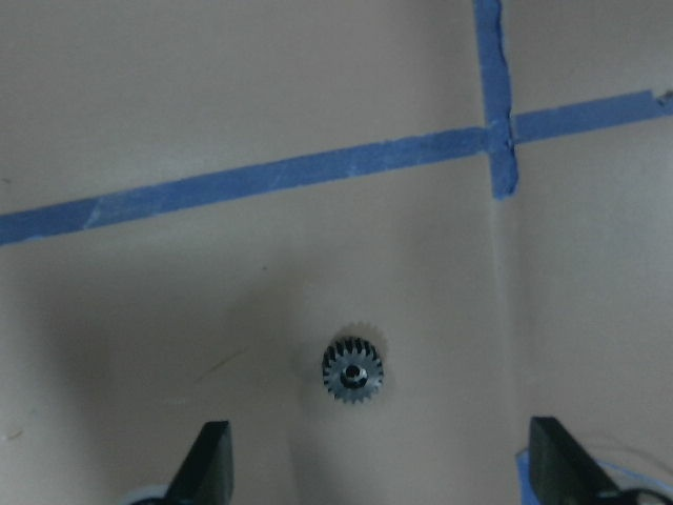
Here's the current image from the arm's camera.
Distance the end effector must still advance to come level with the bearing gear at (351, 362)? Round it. 2 cm in the pointing direction.
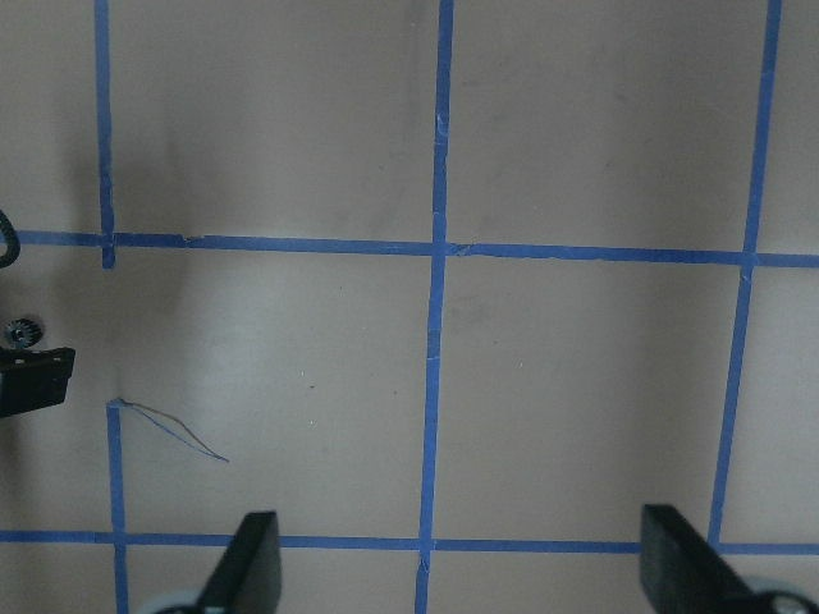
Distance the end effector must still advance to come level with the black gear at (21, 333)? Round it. 29 cm in the pointing direction.
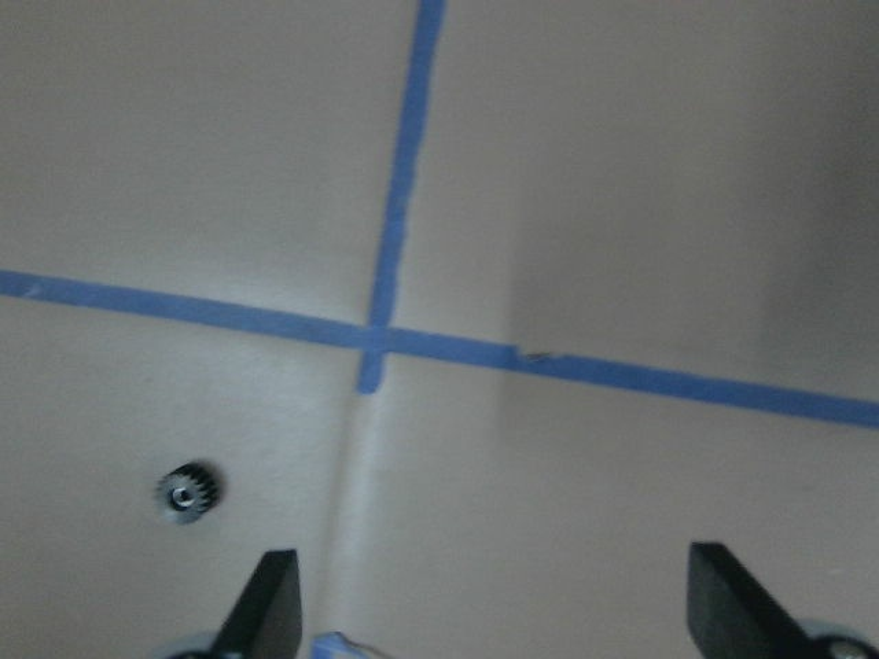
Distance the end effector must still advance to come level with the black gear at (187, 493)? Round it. 10 cm in the pointing direction.
